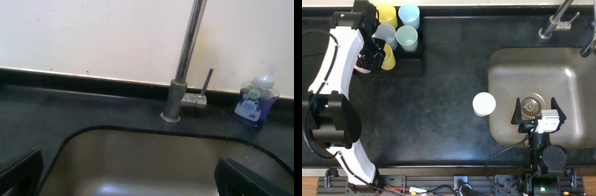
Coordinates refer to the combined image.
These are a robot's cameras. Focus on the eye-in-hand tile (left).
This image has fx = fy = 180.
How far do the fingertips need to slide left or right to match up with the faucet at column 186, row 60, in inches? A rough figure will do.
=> About 5 inches right, I think.
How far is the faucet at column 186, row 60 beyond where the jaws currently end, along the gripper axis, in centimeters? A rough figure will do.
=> 30 centimeters ahead.
